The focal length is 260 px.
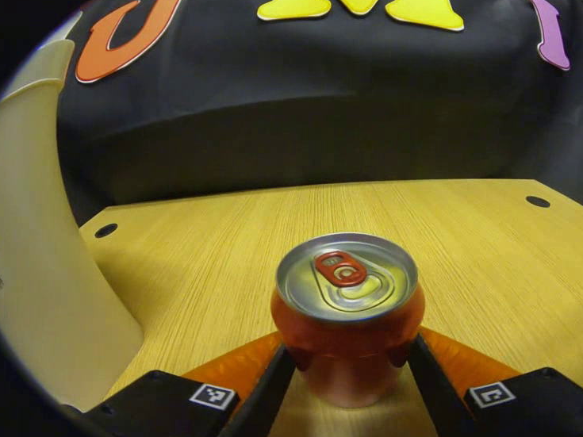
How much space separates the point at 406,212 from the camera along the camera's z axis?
13.27 inches

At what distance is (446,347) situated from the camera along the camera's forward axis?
91mm

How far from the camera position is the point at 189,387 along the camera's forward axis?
7.2cm

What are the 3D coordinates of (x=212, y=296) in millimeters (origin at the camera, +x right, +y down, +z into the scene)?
(-85, 87, 242)

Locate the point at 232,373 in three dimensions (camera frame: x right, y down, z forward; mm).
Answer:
(-32, 76, 93)

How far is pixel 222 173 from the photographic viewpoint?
0.468 meters

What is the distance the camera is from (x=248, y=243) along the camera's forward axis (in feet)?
1.067

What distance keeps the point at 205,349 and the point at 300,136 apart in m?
0.375

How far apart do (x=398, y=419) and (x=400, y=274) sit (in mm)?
116

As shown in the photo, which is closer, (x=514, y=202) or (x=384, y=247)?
(x=384, y=247)

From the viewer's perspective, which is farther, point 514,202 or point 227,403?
point 514,202

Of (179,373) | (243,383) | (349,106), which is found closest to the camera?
(243,383)

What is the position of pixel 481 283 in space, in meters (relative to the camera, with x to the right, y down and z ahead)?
(0.175, 0.071, 0.182)

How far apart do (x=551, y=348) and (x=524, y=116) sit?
52.1 centimetres

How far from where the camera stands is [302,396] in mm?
129

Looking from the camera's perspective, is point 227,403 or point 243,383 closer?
point 227,403

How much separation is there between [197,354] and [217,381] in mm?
113

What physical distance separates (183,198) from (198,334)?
38.4 centimetres

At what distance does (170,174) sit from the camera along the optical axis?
0.463 m

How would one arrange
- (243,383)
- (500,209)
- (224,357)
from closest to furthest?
(243,383), (224,357), (500,209)

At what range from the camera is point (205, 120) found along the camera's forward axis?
38.9 centimetres

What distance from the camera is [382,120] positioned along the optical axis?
1.276 ft

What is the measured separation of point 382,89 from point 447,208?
0.248 meters
